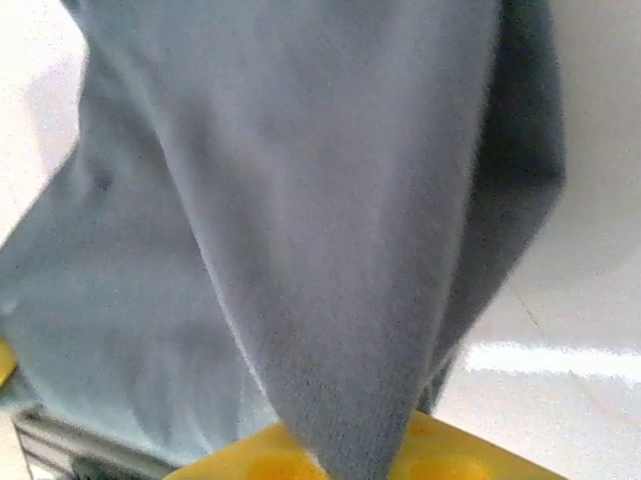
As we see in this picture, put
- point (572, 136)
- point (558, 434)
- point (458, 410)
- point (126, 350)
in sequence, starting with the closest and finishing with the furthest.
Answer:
point (572, 136) → point (558, 434) → point (458, 410) → point (126, 350)

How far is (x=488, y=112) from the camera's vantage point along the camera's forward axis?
15.7 cm

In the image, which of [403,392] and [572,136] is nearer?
[403,392]

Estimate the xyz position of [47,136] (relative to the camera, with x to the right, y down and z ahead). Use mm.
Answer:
(-208, -79, 416)

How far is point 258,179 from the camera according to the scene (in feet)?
0.647

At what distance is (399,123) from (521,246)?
0.057 m

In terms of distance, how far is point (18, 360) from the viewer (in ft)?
0.808

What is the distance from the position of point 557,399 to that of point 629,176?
0.079m

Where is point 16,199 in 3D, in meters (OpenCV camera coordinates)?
(-0.280, -0.038, 0.504)

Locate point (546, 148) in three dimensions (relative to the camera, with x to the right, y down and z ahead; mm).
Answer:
(68, -27, 152)

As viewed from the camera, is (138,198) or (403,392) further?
(138,198)

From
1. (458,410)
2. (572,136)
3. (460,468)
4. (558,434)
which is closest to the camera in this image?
(460,468)

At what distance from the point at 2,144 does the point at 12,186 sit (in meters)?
0.038

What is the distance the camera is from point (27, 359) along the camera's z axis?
0.814 ft

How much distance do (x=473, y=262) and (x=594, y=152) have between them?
0.157ft

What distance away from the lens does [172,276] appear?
25.6 centimetres

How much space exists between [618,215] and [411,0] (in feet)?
0.289

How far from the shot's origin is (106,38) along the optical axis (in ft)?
0.973

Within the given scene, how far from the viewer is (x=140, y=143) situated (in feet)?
0.940

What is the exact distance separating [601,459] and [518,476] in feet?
0.424

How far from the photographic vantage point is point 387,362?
0.091m

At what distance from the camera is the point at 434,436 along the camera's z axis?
0.076 m

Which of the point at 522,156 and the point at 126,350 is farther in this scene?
the point at 126,350
